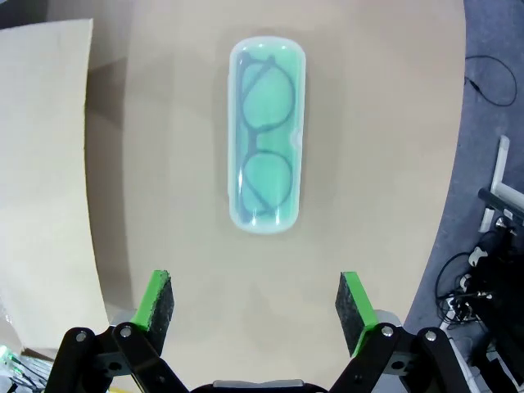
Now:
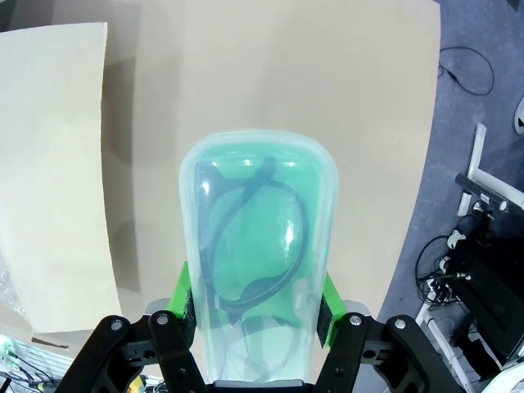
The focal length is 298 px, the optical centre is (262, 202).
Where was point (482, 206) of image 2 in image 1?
[505, 222]
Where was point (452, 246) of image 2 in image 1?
[473, 263]
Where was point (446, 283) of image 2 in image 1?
[466, 302]
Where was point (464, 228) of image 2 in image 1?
[486, 244]
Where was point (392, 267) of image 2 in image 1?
[413, 293]
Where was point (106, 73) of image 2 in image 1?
[95, 75]
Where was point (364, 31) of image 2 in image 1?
[383, 25]
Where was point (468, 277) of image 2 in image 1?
[489, 296]
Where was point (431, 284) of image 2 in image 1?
[450, 303]
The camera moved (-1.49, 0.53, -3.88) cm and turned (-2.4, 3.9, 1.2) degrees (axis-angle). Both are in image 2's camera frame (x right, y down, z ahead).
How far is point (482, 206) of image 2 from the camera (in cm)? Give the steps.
Same point in image 1: (505, 222)
Lens distortion: too large to triangulate
Depth ≈ 120.7 cm
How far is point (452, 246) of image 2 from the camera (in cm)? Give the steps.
Same point in image 1: (473, 263)
Lens distortion: too large to triangulate
Depth ≈ 124.8 cm
